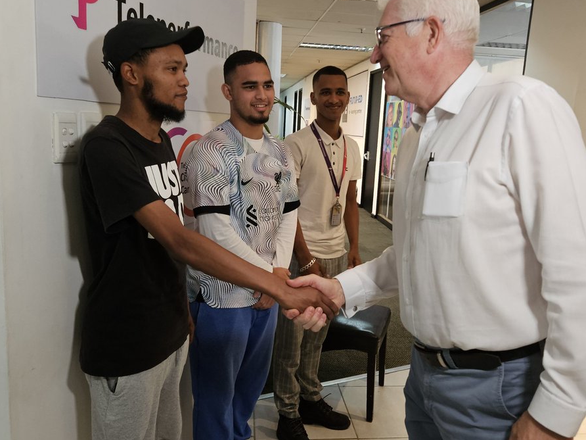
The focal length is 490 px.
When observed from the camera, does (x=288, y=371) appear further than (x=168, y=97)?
Yes

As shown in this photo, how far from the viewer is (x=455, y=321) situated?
3.59 feet

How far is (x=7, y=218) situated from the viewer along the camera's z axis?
4.10 feet

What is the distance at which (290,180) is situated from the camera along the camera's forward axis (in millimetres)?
2153

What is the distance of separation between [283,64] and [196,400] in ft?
35.2

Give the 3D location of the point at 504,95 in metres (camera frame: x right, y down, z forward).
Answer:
(0.45, -0.27, 1.03)

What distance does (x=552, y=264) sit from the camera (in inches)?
37.5

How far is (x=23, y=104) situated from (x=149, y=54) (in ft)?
1.28

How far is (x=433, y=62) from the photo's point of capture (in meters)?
1.16

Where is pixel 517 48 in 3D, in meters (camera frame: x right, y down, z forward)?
(3.15, -2.39, 6.69)

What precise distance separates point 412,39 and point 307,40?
24.4ft

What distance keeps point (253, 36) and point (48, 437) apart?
6.98 feet

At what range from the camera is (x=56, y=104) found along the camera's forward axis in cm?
140

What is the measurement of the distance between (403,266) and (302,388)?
1.85 m

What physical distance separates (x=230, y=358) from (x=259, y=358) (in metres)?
0.22

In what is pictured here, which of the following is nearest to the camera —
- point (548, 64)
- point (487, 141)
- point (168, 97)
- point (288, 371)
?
point (487, 141)

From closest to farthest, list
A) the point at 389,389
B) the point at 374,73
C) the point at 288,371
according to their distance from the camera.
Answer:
the point at 288,371 < the point at 389,389 < the point at 374,73

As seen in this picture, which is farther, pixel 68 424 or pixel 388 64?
pixel 68 424

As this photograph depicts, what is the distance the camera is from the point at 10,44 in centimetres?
121

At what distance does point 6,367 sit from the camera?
4.26ft

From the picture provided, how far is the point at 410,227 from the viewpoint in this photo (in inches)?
47.1

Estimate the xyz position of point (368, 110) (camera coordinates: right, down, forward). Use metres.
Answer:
(1.49, -2.15, 9.61)

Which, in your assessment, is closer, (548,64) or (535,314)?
(535,314)
